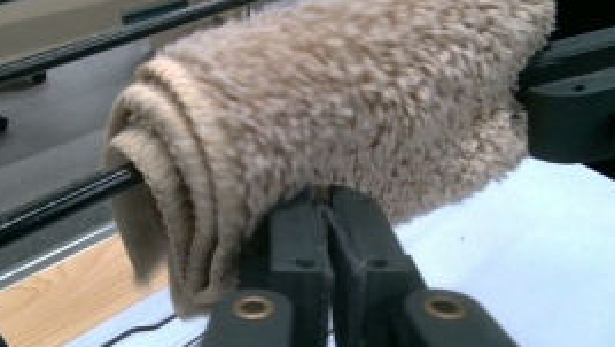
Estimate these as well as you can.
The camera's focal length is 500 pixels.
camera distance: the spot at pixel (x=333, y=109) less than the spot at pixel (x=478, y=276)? Yep
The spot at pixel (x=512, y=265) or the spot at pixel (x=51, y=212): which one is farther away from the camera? The spot at pixel (x=512, y=265)
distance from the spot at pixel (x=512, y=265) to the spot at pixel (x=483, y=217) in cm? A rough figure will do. 6cm
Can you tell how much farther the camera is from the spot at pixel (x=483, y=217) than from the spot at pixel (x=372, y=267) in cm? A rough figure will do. 41cm
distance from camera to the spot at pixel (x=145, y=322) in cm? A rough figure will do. 36cm
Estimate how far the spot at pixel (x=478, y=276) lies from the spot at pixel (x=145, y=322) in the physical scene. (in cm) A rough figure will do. 27cm
